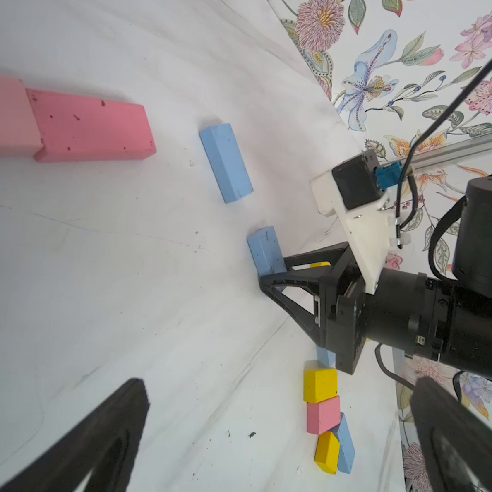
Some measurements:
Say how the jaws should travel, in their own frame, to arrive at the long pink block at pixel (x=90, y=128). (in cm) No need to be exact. left by 10 cm, up by 7 cm, forward by 9 cm
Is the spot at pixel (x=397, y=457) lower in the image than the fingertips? yes
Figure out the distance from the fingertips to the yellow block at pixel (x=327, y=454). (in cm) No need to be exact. 28 cm
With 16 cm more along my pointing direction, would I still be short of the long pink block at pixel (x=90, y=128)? no
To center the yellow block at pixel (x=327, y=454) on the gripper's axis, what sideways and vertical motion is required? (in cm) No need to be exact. right by 5 cm, down by 25 cm
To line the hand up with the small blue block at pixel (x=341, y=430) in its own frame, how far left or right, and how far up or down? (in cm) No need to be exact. right by 7 cm, down by 26 cm
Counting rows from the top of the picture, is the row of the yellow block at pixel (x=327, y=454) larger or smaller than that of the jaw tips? larger
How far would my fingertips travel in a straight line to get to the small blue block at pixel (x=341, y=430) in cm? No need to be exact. 31 cm
